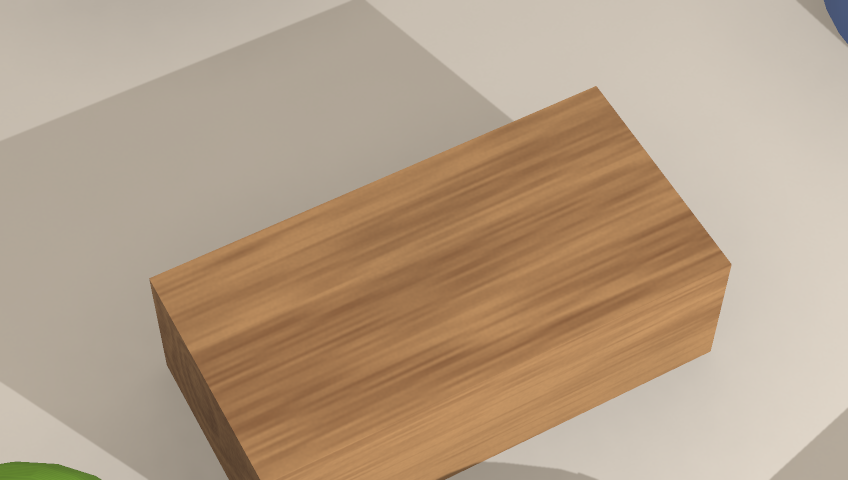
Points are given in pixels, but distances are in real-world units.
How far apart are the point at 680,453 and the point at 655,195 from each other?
0.05 m

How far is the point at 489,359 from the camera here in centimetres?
37.3

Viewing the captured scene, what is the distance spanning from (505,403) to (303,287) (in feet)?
0.15

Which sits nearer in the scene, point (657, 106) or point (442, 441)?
point (442, 441)

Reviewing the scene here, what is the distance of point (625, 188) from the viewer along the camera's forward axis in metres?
0.40

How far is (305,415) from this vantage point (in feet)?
1.20

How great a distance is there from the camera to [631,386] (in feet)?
1.33

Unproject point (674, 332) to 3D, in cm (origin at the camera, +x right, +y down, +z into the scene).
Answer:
(5.1, 1.9, 39.7)

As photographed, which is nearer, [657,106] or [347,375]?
[347,375]

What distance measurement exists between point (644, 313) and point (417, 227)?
0.05 meters

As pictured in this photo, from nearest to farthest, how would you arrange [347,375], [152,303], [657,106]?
1. [347,375]
2. [152,303]
3. [657,106]

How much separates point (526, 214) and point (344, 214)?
0.04 metres

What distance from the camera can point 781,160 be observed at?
0.44 m

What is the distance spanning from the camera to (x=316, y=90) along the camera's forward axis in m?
0.45

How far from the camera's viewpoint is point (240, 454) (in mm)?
368

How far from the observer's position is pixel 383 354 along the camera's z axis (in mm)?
374

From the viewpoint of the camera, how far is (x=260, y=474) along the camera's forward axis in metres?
0.36

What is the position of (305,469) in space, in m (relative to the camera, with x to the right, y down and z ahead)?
(-0.022, 0.043, 0.362)

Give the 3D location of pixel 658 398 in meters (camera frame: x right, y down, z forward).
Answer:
(0.049, 0.033, 0.407)

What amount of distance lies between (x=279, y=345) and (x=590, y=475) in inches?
2.80

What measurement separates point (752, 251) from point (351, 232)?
0.10m

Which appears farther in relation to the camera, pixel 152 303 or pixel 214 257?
pixel 152 303

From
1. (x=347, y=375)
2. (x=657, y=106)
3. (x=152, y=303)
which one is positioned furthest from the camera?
(x=657, y=106)
